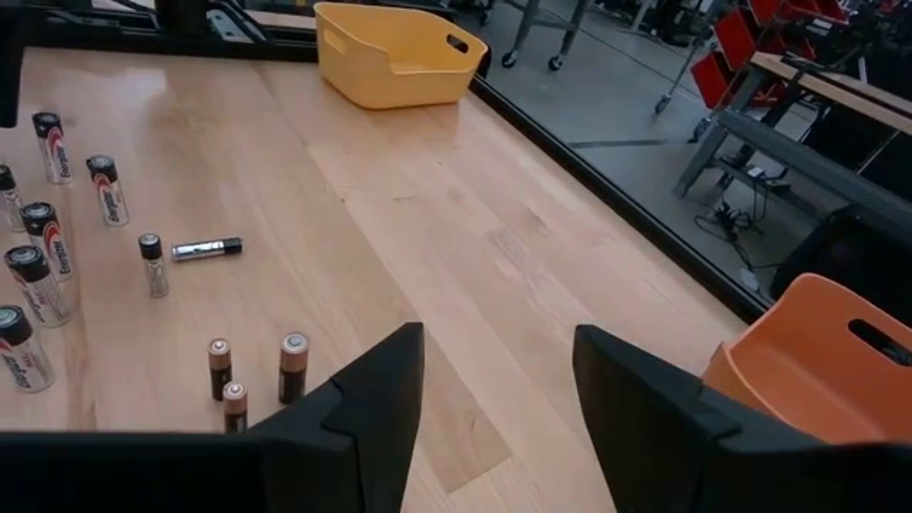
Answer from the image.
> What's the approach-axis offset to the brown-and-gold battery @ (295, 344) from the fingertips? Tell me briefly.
The approach depth from the fingertips to the brown-and-gold battery @ (295, 344) is about 102 millimeters.
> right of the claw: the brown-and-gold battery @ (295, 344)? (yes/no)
No
